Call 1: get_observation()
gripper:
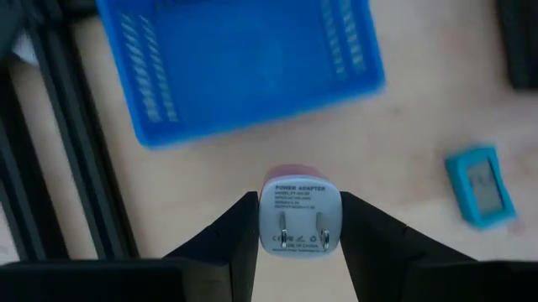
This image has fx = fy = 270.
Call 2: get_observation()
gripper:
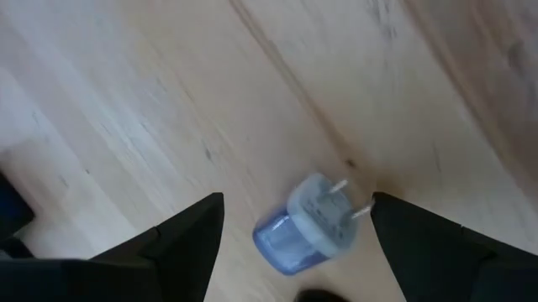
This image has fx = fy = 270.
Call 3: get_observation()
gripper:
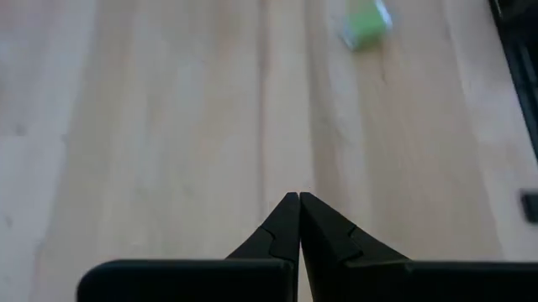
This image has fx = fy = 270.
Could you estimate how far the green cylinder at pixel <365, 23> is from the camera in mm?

About 236 mm

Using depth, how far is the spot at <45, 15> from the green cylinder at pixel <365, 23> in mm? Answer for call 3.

About 350 mm

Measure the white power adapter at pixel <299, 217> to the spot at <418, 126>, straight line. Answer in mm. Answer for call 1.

About 177 mm

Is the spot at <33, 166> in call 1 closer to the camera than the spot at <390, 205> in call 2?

No

